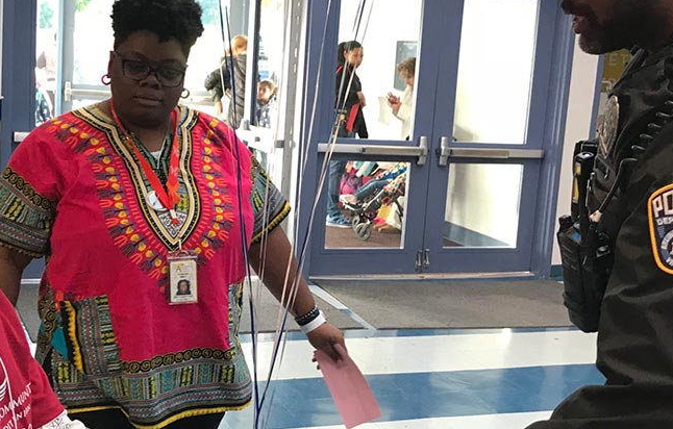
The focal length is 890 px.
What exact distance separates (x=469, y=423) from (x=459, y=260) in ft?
9.69

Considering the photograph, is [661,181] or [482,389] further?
[482,389]

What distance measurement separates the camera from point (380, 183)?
6530mm

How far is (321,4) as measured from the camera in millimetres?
5931

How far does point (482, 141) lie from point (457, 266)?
0.97m

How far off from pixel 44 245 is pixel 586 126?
18.5 feet

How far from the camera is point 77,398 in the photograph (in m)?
1.90

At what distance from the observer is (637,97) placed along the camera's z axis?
126 centimetres

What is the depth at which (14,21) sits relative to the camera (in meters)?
5.19

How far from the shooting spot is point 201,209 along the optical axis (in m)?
2.01

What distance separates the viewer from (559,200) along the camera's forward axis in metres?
6.99

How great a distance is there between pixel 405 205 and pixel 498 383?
7.35 feet

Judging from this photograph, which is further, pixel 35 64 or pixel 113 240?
pixel 35 64

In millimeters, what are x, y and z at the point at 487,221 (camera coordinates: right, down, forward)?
(1165, 54, 6956)

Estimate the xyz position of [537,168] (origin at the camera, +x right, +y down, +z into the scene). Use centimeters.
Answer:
(155, -36, 697)

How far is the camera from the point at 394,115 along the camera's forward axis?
254 inches

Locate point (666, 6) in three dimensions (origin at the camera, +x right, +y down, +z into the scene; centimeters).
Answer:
(46, -29, 128)

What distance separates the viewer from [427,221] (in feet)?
21.9

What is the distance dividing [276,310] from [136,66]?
3746mm

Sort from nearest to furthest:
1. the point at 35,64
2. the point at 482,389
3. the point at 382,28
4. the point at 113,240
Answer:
1. the point at 113,240
2. the point at 482,389
3. the point at 35,64
4. the point at 382,28

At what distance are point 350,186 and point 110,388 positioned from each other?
182 inches

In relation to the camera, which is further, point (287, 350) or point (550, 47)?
point (550, 47)

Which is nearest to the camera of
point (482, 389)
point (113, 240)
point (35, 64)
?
point (113, 240)
